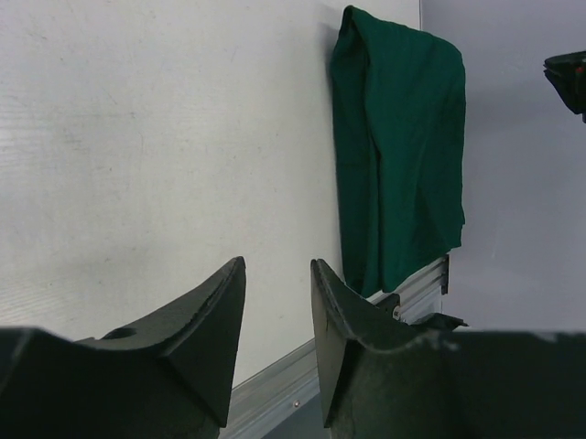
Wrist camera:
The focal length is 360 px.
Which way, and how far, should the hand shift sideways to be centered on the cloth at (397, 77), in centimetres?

14.0 cm right

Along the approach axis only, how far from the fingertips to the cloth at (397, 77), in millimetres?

371 mm

